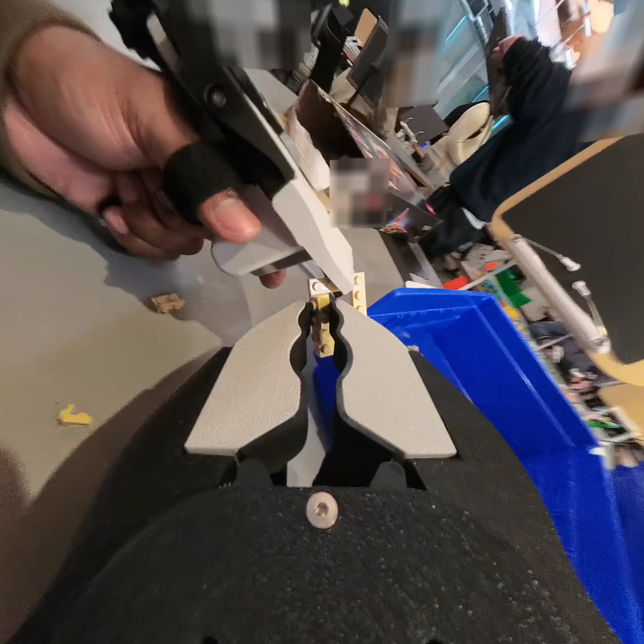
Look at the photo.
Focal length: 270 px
viewer distance to point column 580, row 419 ... 318mm
farthest of point column 136, row 160 and point column 469, row 294 ... point column 469, row 294
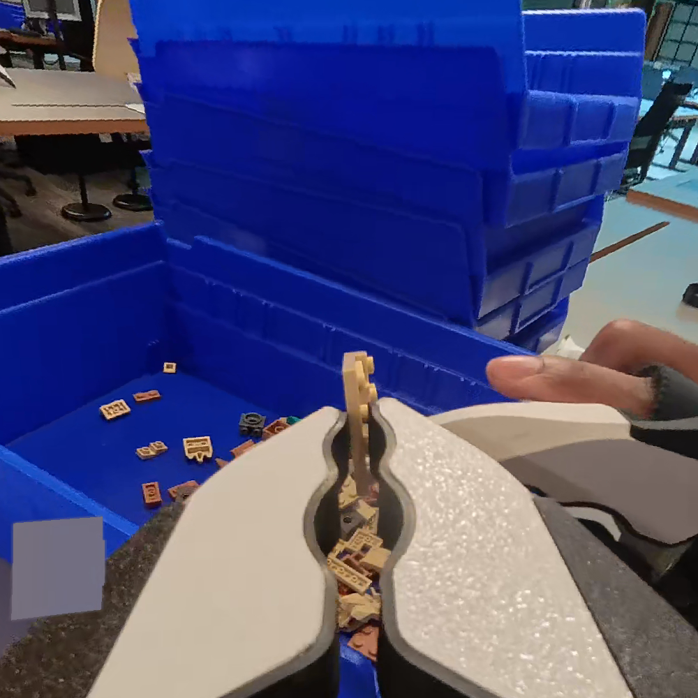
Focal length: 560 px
viewer distance to point column 697, row 544 ... 160mm
farthest of point column 93, row 89 and point column 162, row 252 ... point column 93, row 89
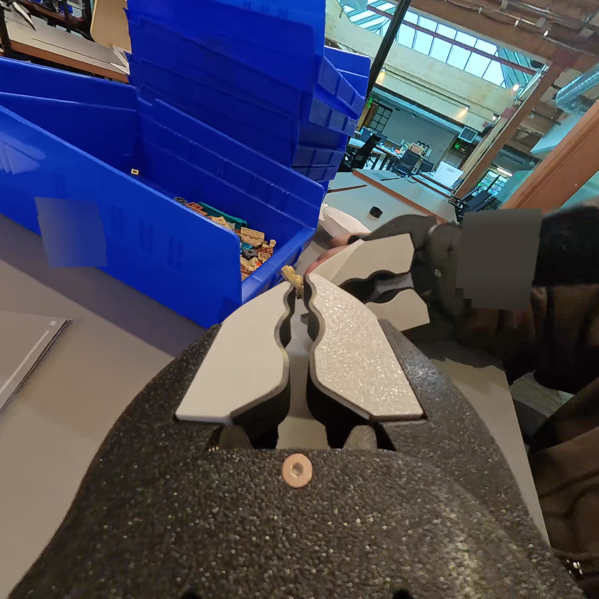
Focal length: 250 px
viewer distance to point column 24, row 377 ... 140mm
farthest of point column 47, row 426 and point column 3, row 561 ... point column 47, row 426
